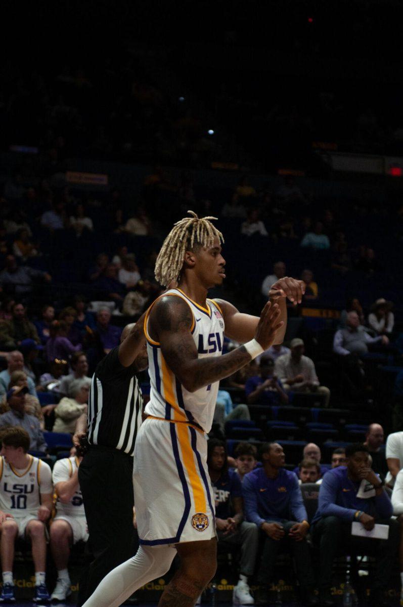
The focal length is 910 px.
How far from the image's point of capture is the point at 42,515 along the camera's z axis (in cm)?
806

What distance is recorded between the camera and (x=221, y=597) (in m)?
8.57

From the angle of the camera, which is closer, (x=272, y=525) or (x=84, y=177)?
(x=272, y=525)

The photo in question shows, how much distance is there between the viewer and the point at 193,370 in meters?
4.26

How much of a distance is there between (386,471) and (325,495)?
186cm

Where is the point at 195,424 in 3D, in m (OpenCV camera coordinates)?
(-0.03, 0.59, 4.50)

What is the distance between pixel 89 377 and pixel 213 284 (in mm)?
6613

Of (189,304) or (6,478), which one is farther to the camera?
(6,478)

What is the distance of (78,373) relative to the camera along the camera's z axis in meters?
10.7

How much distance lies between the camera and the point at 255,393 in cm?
1209

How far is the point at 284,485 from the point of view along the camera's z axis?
884 cm

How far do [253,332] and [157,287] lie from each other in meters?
9.08

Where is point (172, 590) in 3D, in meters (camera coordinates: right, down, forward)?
(-0.14, 1.34, 4.27)

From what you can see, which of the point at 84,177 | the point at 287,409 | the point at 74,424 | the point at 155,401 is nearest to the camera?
the point at 155,401

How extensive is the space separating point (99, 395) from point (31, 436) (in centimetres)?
400

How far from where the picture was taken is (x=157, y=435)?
175 inches

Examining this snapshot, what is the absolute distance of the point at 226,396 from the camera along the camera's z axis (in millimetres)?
11656

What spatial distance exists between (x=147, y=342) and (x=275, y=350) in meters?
9.02

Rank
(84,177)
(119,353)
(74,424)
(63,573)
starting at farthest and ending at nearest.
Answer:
(84,177), (74,424), (63,573), (119,353)

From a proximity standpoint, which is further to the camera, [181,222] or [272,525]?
[272,525]

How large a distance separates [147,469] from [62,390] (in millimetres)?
6599

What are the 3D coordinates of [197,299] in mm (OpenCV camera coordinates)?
(-18, -22, 4723)

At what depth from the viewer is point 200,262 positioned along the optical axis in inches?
186
